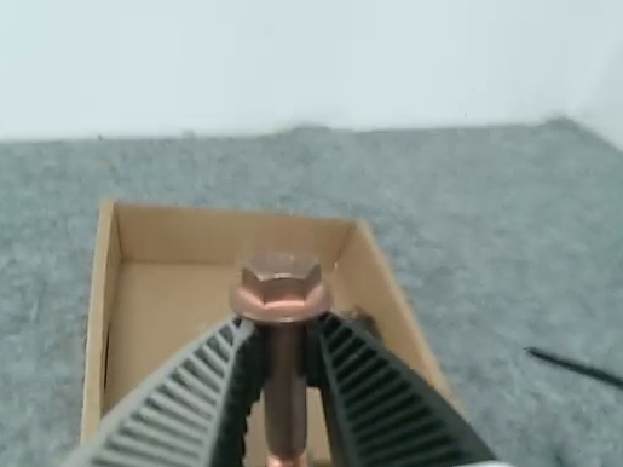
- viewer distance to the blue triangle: blue triangle not found
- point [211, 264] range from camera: 12.7 inches
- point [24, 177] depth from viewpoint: 14.4 inches
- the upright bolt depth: 4.1 inches
